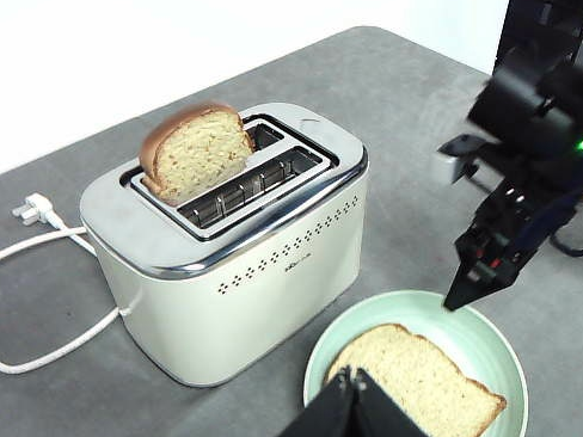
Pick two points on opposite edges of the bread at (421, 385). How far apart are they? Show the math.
True size ~ 15.0 cm
Edges: (349, 343), (487, 424)
Apparent size = sqrt((487 - 349)**2 + (424 - 343)**2) = 160 px
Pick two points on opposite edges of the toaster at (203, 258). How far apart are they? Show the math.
True size ~ 25.6 cm
Edges: (114, 299), (366, 186)
Apparent size = sqrt((366 - 114)**2 + (299 - 186)**2) = 276 px
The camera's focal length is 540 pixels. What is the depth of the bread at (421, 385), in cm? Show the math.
Distance from the camera = focal length * true size / apparent size = 540 * 15.0 / 160 = 50.6 cm
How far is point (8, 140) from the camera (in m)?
0.743
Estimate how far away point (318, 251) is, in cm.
51.2
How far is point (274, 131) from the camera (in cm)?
53.6
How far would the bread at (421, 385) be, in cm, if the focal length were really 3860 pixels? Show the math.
Distance from the camera = focal length * true size / apparent size = 3860 * 15.0 / 160 = 361.9 cm
